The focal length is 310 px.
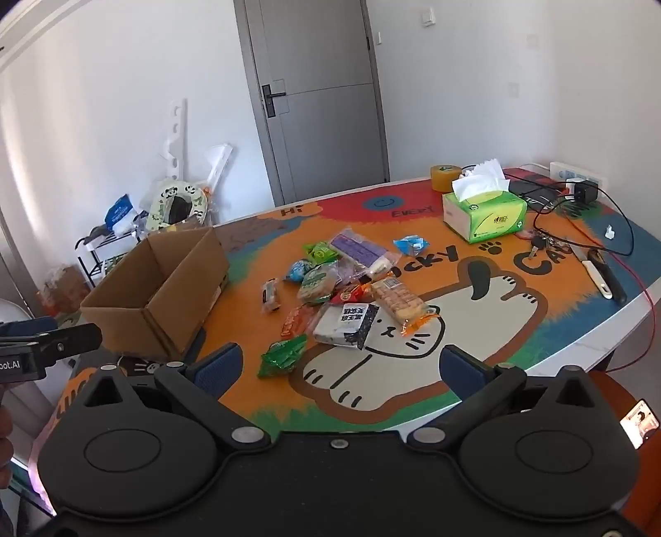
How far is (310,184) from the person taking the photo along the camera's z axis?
2103 millimetres

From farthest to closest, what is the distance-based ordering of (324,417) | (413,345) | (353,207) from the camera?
(353,207), (413,345), (324,417)

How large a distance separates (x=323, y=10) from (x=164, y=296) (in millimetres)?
2085

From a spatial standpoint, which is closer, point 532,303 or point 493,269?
point 532,303

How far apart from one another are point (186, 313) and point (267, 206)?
6.039 feet

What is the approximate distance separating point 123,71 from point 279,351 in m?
2.21

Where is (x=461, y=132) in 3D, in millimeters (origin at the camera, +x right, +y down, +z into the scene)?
(520, -594, 1141)

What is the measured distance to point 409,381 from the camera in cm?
28.8

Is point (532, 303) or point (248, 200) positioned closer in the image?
point (532, 303)

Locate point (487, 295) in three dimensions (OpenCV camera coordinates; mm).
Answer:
(193, 30, 370)

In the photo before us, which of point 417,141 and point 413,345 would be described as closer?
point 413,345

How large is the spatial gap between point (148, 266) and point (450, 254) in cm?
50.8

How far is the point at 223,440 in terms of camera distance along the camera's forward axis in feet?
0.17

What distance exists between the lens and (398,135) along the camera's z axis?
5.930 ft

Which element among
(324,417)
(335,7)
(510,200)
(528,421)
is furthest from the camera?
(335,7)

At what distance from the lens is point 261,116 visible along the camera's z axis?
177.5cm

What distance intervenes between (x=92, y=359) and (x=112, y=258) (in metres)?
1.79

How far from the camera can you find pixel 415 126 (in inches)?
60.36

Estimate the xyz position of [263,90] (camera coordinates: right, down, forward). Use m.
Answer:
(-0.482, -1.166, 1.686)

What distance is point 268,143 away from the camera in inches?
73.85

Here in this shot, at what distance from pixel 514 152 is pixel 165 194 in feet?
5.71

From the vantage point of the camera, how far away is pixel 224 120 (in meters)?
1.72

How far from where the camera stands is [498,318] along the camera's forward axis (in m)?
0.34
